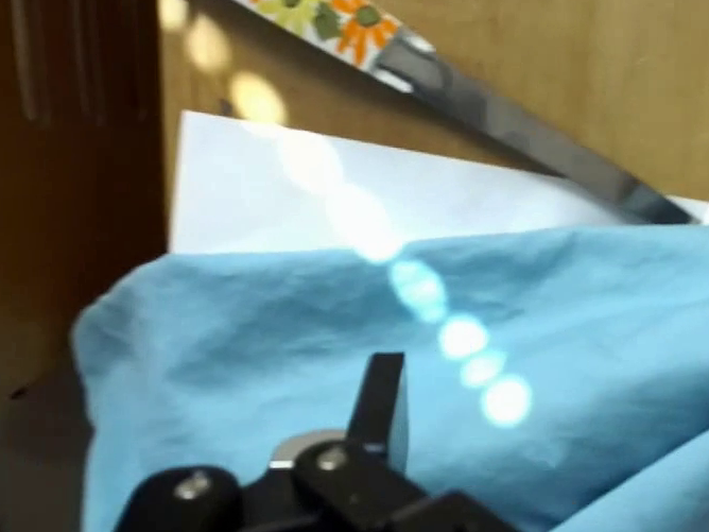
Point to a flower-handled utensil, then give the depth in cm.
(x=416, y=63), 25.3cm

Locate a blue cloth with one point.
(x=693, y=308)

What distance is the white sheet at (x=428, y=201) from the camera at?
Estimated at 26.9cm.

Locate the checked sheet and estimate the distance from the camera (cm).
I can't tell, because I don't see any checked sheet.

